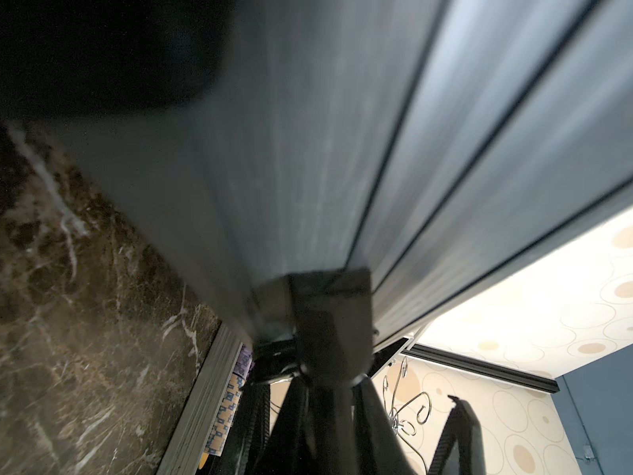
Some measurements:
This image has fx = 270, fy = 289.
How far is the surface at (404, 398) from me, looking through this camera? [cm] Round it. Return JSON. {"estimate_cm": 73}
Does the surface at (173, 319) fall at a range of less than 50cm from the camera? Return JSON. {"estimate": true}
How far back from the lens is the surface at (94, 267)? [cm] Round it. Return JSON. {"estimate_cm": 13}
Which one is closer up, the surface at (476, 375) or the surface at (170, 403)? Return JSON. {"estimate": "surface at (170, 403)"}
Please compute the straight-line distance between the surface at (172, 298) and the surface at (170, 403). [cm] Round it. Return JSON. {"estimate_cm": 10}
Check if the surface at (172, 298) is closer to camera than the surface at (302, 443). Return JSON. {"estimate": false}
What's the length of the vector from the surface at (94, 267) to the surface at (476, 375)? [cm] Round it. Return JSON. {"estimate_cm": 98}
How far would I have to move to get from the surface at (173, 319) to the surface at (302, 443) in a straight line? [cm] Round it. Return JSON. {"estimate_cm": 18}
